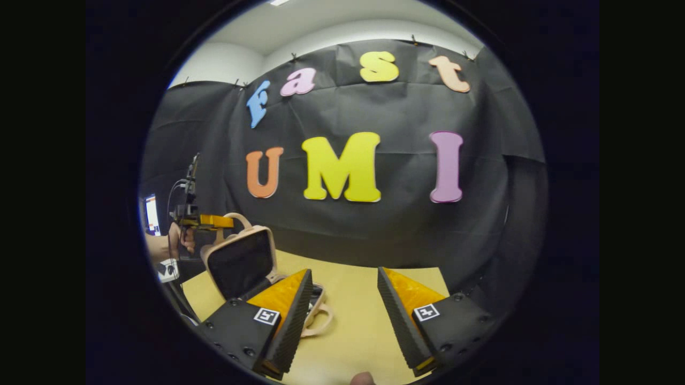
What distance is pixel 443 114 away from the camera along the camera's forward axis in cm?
54.0

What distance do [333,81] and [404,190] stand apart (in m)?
0.71

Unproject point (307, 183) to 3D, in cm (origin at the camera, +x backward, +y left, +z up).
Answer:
(-86.2, 15.8, 14.4)

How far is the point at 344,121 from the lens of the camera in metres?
0.70

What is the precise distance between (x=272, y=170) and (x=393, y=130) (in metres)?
0.68

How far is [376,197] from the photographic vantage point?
0.74 m

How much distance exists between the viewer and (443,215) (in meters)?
0.66

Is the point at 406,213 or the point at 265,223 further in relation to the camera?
the point at 265,223

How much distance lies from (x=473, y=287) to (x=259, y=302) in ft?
3.60

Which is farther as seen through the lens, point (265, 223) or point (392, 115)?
point (265, 223)

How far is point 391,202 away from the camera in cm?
72.2

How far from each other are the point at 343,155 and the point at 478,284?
108.0 centimetres

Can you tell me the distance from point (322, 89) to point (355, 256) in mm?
990

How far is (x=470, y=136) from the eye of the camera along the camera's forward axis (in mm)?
528

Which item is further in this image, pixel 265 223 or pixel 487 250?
pixel 265 223

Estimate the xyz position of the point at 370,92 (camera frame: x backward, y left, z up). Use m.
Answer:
(-0.622, -0.139, 0.596)

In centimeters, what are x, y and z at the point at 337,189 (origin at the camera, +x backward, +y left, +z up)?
(-80.1, 1.0, 10.1)

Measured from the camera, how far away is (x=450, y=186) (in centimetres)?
61.4

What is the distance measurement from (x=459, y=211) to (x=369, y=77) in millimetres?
800

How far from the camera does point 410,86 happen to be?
547 mm

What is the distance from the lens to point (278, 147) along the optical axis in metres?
0.88
